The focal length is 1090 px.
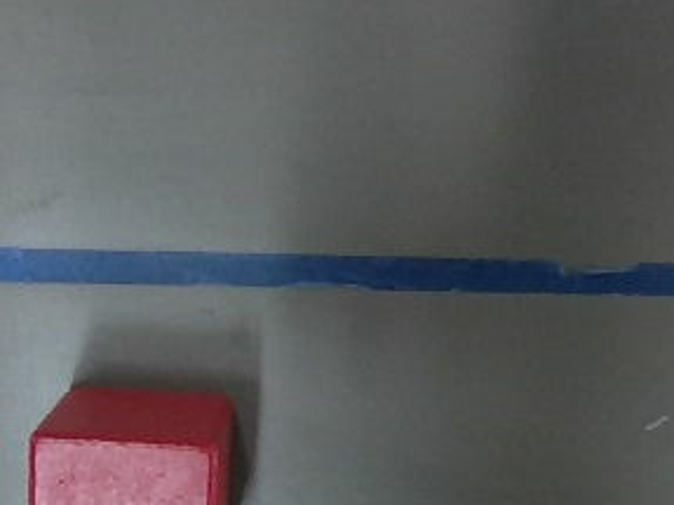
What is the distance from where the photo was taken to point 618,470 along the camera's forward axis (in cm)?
33.1

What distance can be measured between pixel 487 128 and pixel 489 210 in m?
0.023

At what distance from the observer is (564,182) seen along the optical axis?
12.59 inches

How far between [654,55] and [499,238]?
67 mm

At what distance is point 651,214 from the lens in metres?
0.322

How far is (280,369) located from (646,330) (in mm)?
111

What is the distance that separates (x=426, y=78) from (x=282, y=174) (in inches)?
1.92

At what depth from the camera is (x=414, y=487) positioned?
330mm

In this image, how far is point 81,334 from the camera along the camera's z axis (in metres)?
0.322

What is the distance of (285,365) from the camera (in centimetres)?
32.5

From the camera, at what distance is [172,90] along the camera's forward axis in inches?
12.34

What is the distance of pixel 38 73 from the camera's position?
1.023 ft

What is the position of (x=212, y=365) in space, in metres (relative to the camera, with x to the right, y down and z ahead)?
(-0.037, 0.034, 0.324)

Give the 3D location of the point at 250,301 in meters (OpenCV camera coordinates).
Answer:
(-0.026, 0.015, 0.322)

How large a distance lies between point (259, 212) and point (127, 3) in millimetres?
67

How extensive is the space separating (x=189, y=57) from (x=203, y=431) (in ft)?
0.343

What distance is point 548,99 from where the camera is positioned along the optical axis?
1.040 ft

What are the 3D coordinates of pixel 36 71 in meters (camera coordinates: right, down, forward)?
(-0.084, -0.050, 0.312)
